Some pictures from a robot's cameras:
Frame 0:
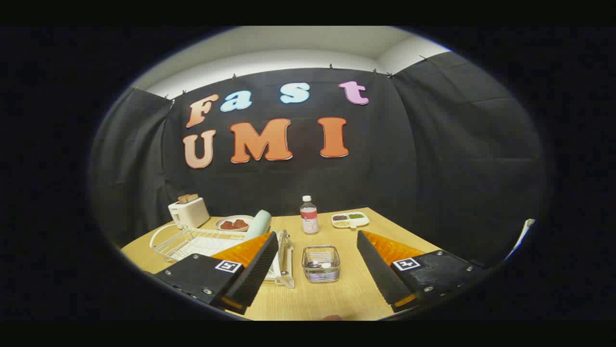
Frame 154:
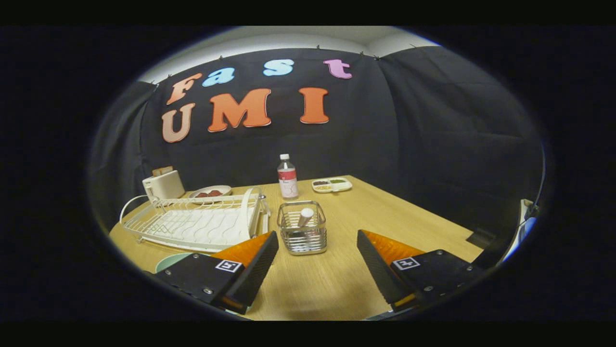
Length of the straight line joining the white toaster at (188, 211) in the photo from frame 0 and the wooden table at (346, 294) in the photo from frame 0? 703 mm.
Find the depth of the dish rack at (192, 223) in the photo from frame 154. 340 mm.
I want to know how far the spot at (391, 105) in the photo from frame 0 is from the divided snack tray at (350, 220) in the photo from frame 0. 790 mm.
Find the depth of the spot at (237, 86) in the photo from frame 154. 624 mm.
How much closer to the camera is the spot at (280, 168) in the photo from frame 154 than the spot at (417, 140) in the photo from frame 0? 227 mm.
